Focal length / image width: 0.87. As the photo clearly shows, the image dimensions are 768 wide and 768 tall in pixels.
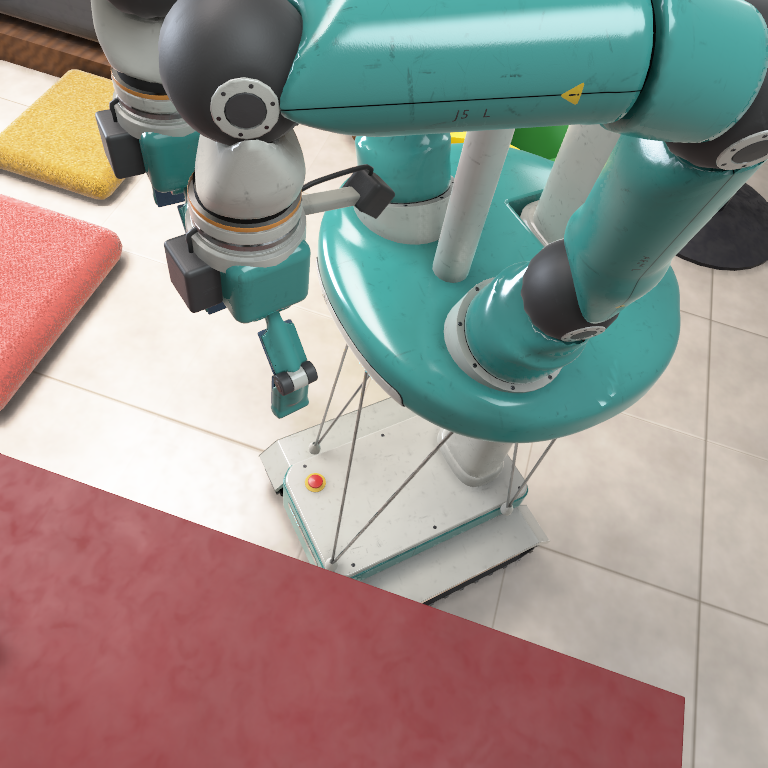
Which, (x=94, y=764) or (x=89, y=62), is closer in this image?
(x=94, y=764)

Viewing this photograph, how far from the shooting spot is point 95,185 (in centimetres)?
218.3

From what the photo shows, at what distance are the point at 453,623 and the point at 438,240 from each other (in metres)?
0.525

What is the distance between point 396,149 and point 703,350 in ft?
5.448

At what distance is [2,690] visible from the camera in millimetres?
744

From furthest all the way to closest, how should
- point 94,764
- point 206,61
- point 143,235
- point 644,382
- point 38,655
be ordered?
point 143,235 > point 644,382 > point 38,655 > point 94,764 > point 206,61

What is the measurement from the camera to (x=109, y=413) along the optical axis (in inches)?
71.53

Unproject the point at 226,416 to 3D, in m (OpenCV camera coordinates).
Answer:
(-0.433, 0.089, 1.854)

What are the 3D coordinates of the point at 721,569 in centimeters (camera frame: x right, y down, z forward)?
(89.0, 48.9, 177.8)

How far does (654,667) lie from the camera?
5.300 ft

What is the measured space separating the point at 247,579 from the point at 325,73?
68.4cm

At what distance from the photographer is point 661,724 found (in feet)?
2.646

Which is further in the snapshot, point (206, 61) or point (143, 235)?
point (143, 235)

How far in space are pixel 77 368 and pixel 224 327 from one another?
42.2cm

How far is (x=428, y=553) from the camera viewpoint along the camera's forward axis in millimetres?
1544

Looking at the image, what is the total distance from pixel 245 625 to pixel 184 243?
1.850 ft

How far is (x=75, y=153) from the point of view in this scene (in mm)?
2231

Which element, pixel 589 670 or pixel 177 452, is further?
pixel 177 452

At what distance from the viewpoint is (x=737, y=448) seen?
200.0 cm

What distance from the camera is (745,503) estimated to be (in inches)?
74.75

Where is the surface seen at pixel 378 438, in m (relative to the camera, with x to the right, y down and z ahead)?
(-0.013, 0.131, 1.622)

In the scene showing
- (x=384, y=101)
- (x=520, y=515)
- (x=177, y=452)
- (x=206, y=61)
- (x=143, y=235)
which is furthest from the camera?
(x=143, y=235)

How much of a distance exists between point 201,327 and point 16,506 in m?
1.199
